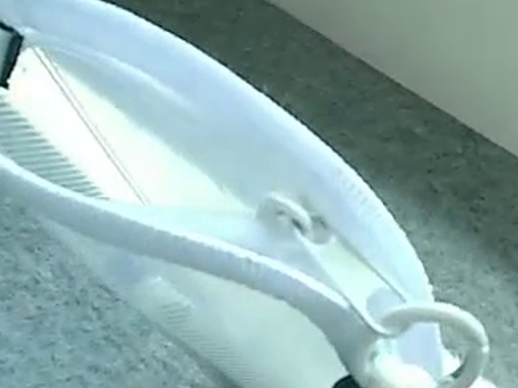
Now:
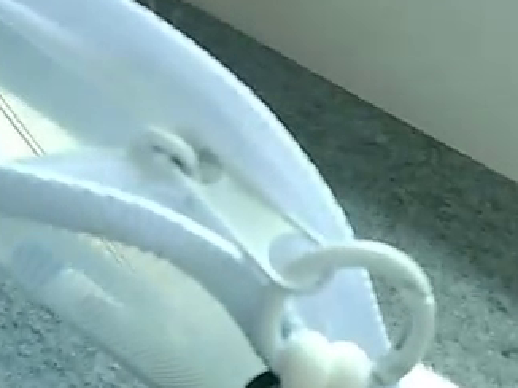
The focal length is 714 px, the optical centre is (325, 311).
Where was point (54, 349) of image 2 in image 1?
[113, 326]
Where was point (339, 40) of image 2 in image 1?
[384, 28]
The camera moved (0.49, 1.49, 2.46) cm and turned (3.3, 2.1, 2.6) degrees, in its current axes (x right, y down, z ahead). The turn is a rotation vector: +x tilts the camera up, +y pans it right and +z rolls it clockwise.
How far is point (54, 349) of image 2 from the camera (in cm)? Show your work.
Match in image 1: (113, 326)
Lens distortion: small
Corrected for the turn = (113, 326) rotated by (-3.3, -2.1, -2.6) degrees = (85, 378)
Shift in x = 85 − 54 = 31 px
Pixels from centre = 85 − 325 = -240 px
Depth = (focal length × move right − pixels from centre × move ahead) / shift = (714 × 0.49 − (-240) × 2.46) / 31 = (349.86 − (-590.4)) / 31 = 940.26 / 31 = 30.3 cm
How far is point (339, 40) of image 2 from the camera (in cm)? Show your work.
Match in image 1: (384, 28)
Lens distortion: small
Corrected for the turn = (384, 28) rotated by (-3.3, -2.1, -2.6) degrees = (345, 73)
Shift in y = 73 − 40 = 33 px
Pixels from centre = 73 − 311 = -238 px
Depth = (focal length × move down − pixels from centre × move ahead) / shift = (714 × 1.49 − (-238) × 2.46) / 33 = (1063.86 − (-585.48)) / 33 = 1649.34 / 33 = 50.0 cm
